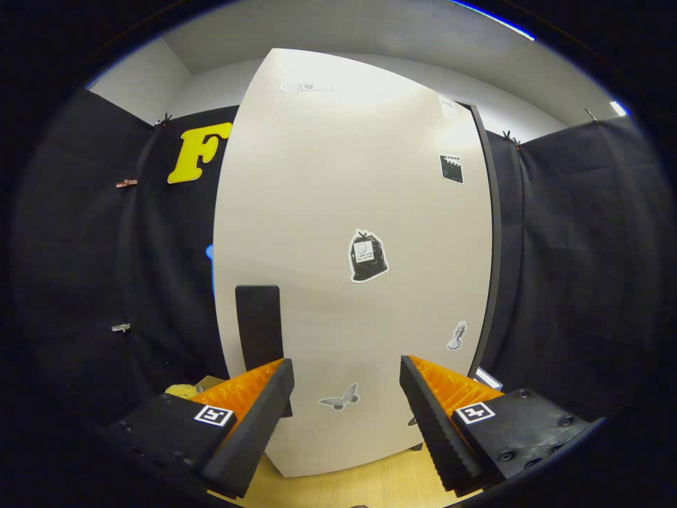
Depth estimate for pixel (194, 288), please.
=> 66.7 centimetres or so.
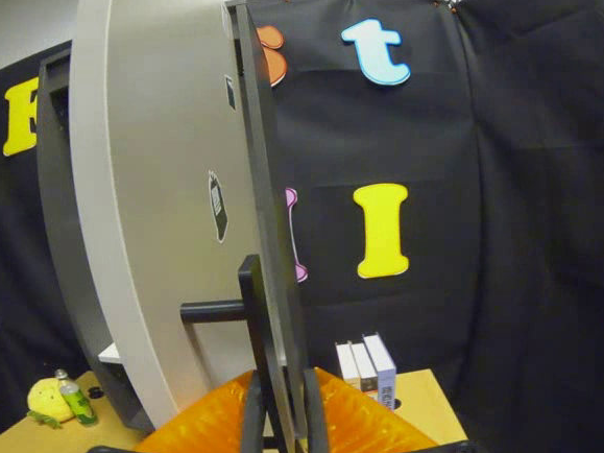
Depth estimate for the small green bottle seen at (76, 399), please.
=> 59.8 centimetres or so.
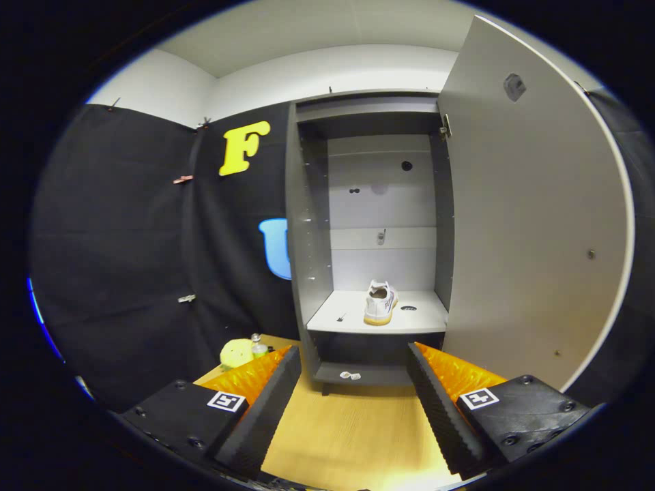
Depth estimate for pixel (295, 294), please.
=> 47.2 centimetres or so.
